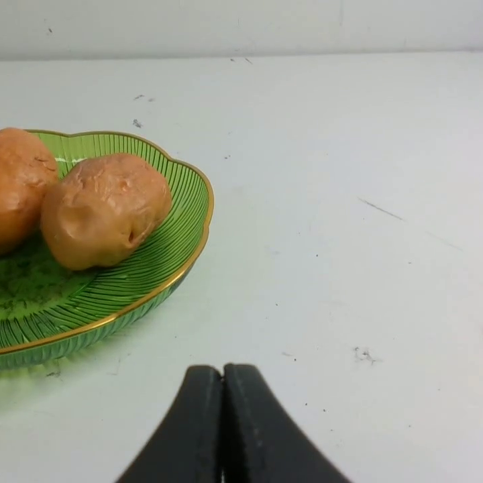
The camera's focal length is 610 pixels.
[request] To put the potato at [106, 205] at the image centre by turning the camera, should the camera turn right or left?
[reply] Left.
[request] If this photo were cut into a left photo and a right photo, which one, left or right, would the potato mostly be missing from?
[reply] Right.
